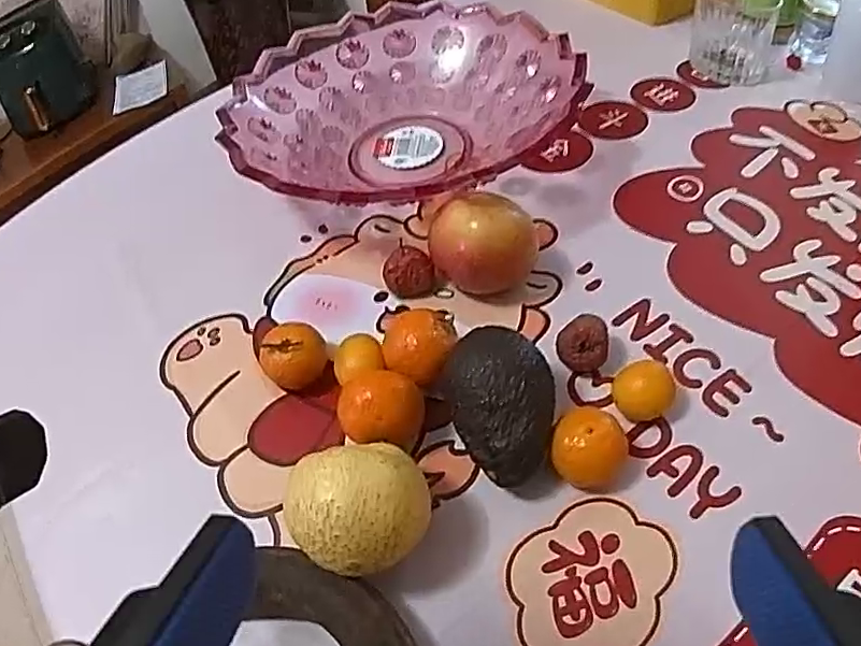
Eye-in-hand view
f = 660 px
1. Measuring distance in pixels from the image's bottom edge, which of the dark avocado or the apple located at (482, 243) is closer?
the dark avocado
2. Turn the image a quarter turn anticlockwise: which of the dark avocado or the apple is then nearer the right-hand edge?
the dark avocado
